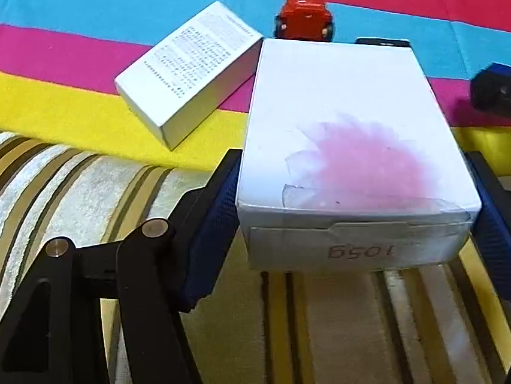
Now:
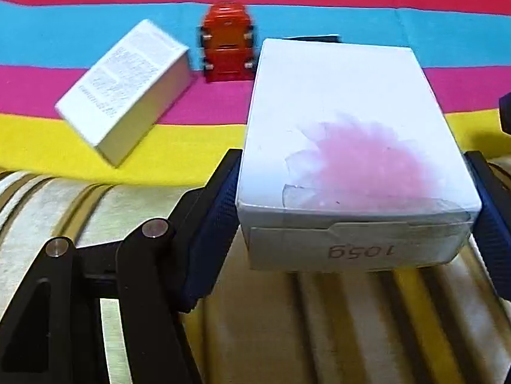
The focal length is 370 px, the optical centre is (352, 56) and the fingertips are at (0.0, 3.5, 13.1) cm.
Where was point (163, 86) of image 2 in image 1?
[233, 71]
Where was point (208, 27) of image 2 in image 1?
[286, 17]
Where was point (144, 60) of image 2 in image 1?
[216, 43]
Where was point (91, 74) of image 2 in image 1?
[158, 50]
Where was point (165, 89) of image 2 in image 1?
[234, 74]
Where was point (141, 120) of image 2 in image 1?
[205, 104]
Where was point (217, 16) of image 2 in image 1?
[297, 8]
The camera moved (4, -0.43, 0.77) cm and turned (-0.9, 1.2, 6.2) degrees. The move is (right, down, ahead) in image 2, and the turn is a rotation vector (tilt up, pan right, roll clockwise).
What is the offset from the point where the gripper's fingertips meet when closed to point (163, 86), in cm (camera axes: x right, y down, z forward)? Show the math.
Same point in image 1: (233, 71)
Lens distortion: too large to triangulate
Depth ≈ 19.9 cm
Right of the camera ≈ -11.2 cm
Down from the camera ≈ 1.7 cm
Offset = (right, down, depth) − fingertips = (-11.2, 1.7, 19.9) − (0.0, 3.5, 13.1) = (-11.2, -1.8, 6.8) cm
Between the fingers? no
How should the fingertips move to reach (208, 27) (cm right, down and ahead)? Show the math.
Same point in image 1: (286, 17)
Lens distortion: too large to triangulate
Depth ≈ 20.6 cm
Right of the camera ≈ -8.5 cm
Down from the camera ≈ -1.7 cm
Offset = (right, down, depth) − fingertips = (-8.5, -1.7, 20.6) − (0.0, 3.5, 13.1) = (-8.5, -5.2, 7.5) cm
Between the fingers? no
